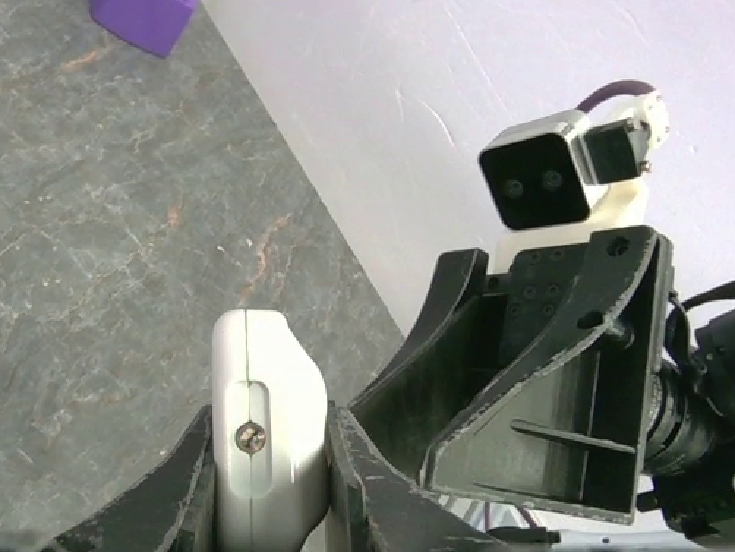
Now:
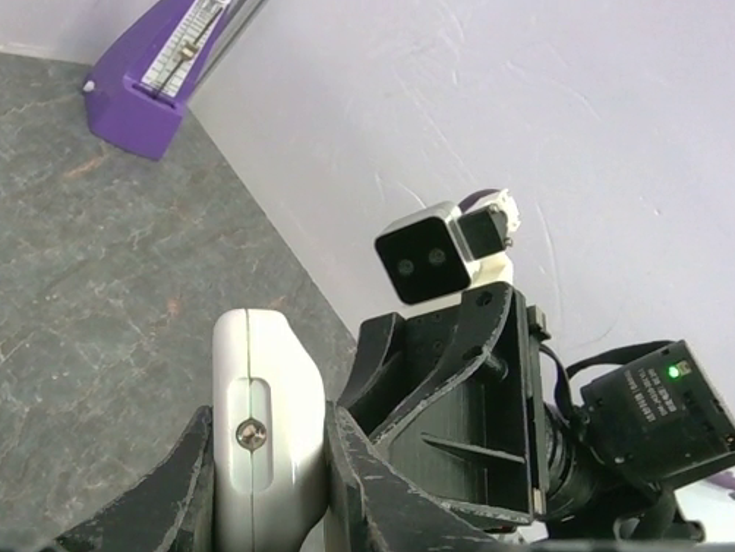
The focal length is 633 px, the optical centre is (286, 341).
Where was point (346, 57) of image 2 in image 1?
out of view
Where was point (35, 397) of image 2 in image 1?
[25, 303]
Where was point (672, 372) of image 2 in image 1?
moved
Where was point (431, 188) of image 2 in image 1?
[455, 108]
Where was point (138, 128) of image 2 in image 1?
[144, 19]
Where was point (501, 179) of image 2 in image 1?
[530, 103]
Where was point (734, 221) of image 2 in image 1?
out of view
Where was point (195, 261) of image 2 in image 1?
[199, 170]
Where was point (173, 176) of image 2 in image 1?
[180, 76]
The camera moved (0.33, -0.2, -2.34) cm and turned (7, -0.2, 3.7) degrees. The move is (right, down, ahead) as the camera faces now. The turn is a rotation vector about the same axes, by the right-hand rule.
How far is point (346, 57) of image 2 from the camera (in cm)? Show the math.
Match in image 1: out of view, so can't triangulate
Depth by eye ≈ 80.3 cm
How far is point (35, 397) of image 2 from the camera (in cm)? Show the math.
Match in image 1: (25, 303)
Lens distortion: small
With the camera's turn undone = (25, 303) rotated by (-7, 0.2, -3.7) degrees = (28, 397)
Disparity in x = 28 - 35 = -7 px, too small to triangulate
Depth by eye ≈ 47.5 cm
